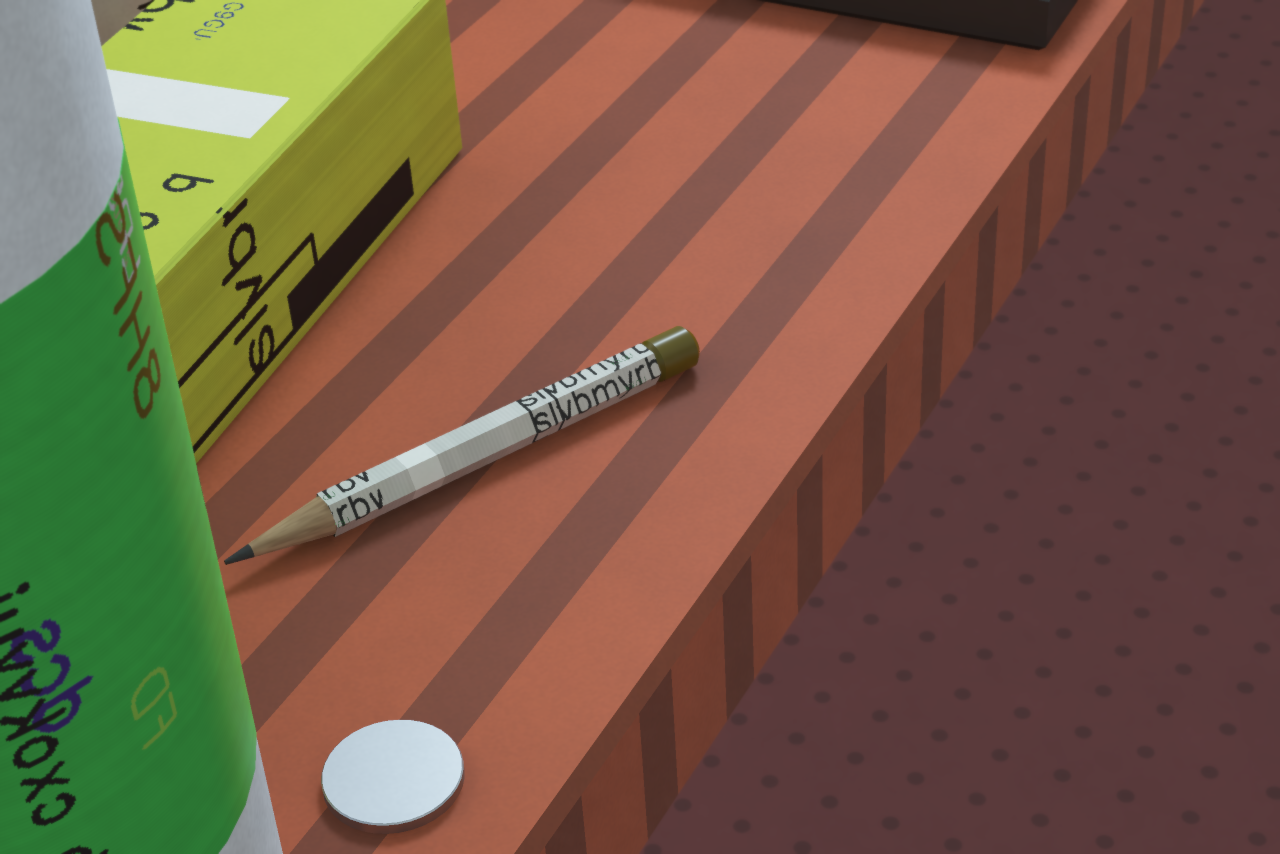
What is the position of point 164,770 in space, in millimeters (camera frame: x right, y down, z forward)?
(-47, 34, 214)

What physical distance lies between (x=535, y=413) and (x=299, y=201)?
0.184 feet

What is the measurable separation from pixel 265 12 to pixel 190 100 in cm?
3.2

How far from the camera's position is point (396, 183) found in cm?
39.2

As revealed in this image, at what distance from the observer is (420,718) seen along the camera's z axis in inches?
11.73

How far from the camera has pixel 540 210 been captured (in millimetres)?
398

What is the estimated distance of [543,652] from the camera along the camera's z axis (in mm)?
307

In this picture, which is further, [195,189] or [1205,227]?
[1205,227]

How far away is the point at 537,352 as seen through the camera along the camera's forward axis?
364 mm

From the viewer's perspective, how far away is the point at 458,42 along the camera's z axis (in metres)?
0.451

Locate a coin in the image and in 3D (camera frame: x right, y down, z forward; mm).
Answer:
(392,776), at (-33, 46, 287)

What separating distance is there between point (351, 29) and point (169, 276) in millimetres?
76

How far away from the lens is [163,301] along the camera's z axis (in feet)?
1.066

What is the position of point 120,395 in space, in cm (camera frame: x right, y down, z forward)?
(-4.6, -0.3, 19.3)

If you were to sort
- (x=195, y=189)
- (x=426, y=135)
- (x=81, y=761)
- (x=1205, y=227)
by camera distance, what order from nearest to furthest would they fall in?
(x=81, y=761) < (x=195, y=189) < (x=426, y=135) < (x=1205, y=227)

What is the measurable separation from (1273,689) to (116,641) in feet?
4.638

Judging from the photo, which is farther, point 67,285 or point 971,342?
point 971,342

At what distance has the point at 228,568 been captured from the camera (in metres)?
0.324
